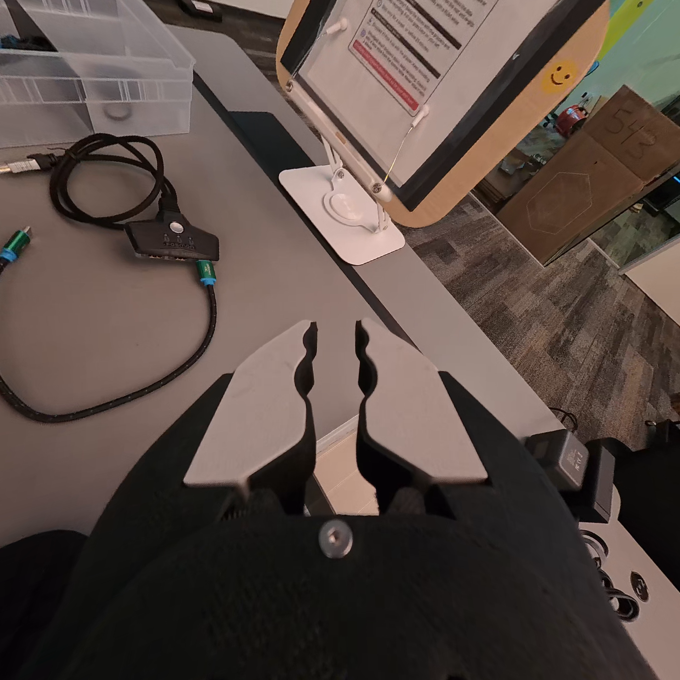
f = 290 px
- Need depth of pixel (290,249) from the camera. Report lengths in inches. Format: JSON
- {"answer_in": 17}
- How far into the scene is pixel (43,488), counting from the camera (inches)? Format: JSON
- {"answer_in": 9}
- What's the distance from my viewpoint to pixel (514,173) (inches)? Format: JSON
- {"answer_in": 101}
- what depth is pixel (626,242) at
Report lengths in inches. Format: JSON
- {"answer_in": 136}
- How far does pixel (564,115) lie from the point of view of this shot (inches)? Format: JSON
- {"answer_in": 192}
